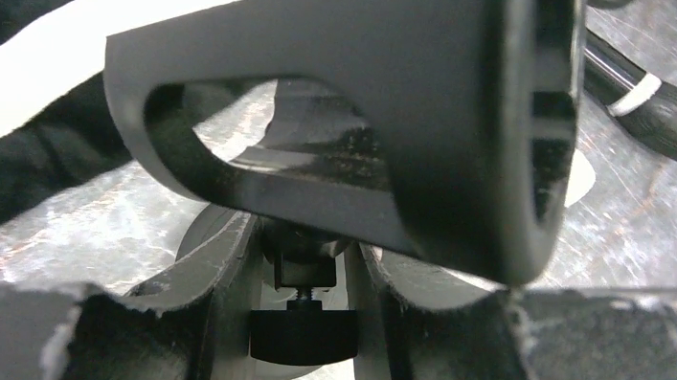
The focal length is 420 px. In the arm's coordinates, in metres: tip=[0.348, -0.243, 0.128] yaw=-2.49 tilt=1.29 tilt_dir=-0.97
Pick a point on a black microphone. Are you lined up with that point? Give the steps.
Black microphone: at (655, 111)
Where the gripper would land if lowered vertically: (276, 259)
Offset right in the image ≈ 0.278 m
Offset up in the image ≈ 0.107 m
Image right, in the arm's axes = (cos(yaw), sin(yaw)) = (cos(-2.49), sin(-2.49)) = (-0.795, -0.606)
Image up, in the arm's axes = (-sin(yaw), cos(yaw)) = (0.606, -0.795)
Move = offset right * image right + offset up * image up = 0.278 * (-0.795, -0.606) + 0.107 * (0.606, -0.795) = (-0.156, -0.254) m
Target = tip + move = (0.348, -0.243) + (-0.156, -0.254) = (0.192, -0.497) m
Distance to move = sqrt((-0.156)^2 + (-0.254)^2) = 0.298 m
Lined up (within 0.02 m)? 0.298 >= 0.02, so no
